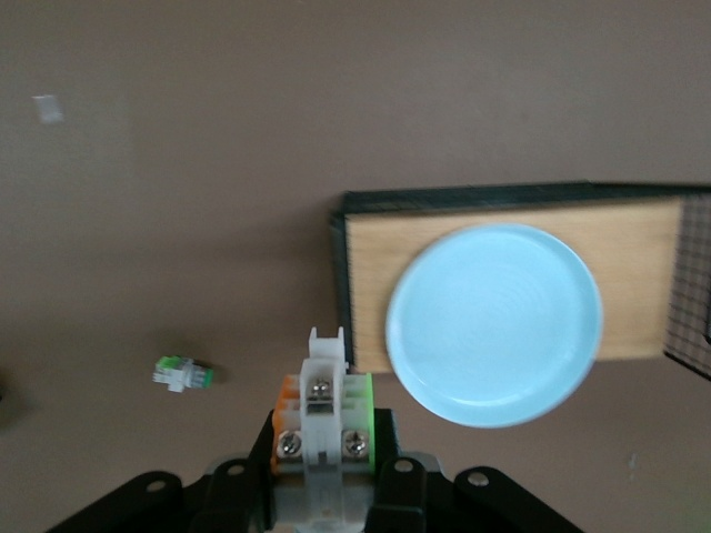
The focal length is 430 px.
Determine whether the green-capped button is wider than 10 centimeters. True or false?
false
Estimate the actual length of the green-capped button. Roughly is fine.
7 centimeters
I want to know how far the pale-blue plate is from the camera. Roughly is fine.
39 centimeters
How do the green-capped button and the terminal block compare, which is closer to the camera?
the terminal block
